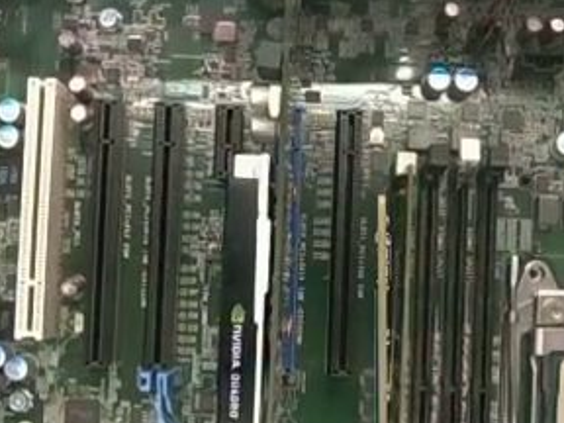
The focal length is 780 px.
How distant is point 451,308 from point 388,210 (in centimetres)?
4.0

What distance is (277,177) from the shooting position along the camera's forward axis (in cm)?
20.0

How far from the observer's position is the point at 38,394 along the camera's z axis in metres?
0.27

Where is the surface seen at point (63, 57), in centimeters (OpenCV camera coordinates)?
(-7.5, -5.3, 27.6)

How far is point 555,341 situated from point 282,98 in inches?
5.17

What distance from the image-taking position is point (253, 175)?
0.676 ft

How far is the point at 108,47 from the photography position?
27.6 cm

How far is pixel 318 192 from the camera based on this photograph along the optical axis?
270mm

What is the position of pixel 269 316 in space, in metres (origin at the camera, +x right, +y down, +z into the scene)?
(-0.003, 0.027, 0.199)

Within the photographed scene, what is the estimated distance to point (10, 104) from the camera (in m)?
0.27

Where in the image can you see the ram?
(386, 351)

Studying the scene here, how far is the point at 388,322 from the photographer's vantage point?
0.864 feet

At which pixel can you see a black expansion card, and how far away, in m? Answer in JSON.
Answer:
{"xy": [249, 333], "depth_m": 0.197}

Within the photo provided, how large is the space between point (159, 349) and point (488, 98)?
0.470 feet

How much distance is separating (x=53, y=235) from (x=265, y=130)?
9.1cm

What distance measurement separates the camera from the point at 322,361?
0.27 metres
